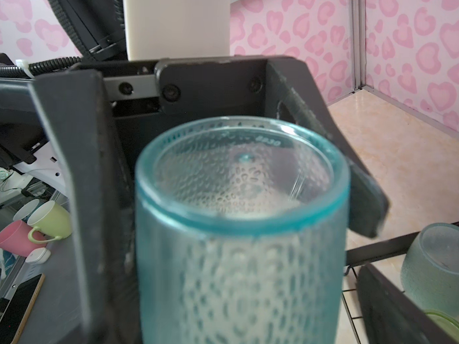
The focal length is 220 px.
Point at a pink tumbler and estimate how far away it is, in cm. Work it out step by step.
Position in the image: (11, 240)
Edges: (5, 228), (28, 254)
Apparent size = √((28 - 5)² + (254 - 228)²) = 35 px
True size ≈ 11.0 cm
Distance = focal length · true size / apparent size = 220 · 11.0 / 35 = 69.1 cm
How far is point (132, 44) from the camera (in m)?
0.097
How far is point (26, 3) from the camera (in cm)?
49.6
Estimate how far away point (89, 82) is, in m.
0.073
